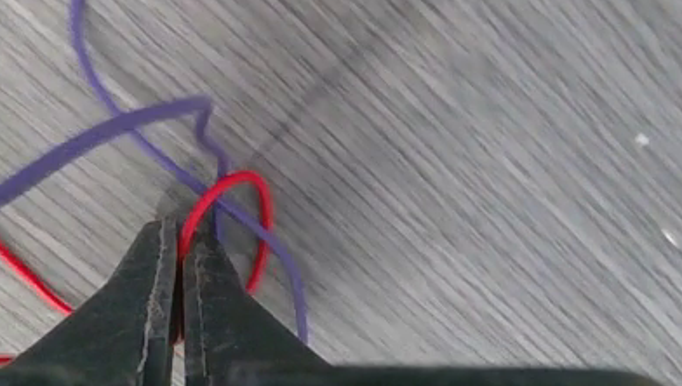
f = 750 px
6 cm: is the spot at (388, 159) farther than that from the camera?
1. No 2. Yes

2

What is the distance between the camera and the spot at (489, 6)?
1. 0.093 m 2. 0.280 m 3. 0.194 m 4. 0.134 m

4

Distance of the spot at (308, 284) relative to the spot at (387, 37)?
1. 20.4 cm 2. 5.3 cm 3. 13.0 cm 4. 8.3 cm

2

